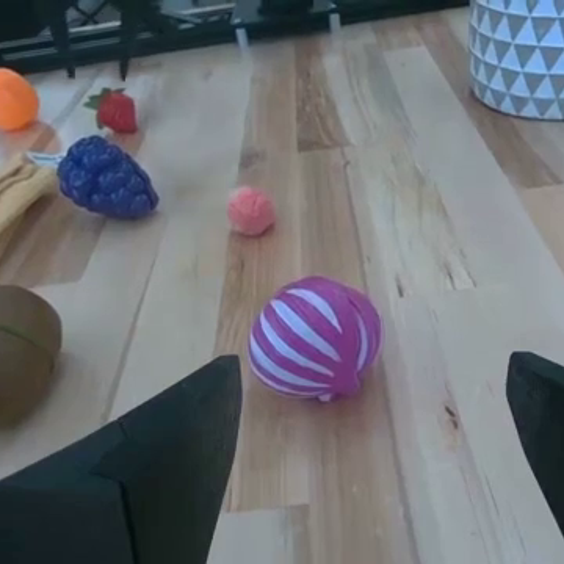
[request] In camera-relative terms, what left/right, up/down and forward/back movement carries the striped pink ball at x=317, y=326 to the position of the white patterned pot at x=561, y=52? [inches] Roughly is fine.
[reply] right: 6, up: 7 and forward: 6
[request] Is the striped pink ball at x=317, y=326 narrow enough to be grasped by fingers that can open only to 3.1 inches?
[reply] Yep.
